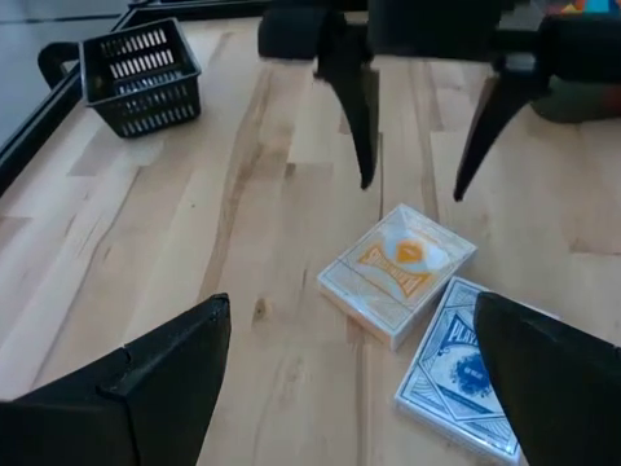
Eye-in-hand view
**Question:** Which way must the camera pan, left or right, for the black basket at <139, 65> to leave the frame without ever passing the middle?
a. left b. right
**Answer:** b

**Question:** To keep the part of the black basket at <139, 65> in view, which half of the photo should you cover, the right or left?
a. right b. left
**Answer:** a

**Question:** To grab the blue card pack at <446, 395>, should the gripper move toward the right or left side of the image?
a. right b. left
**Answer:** a

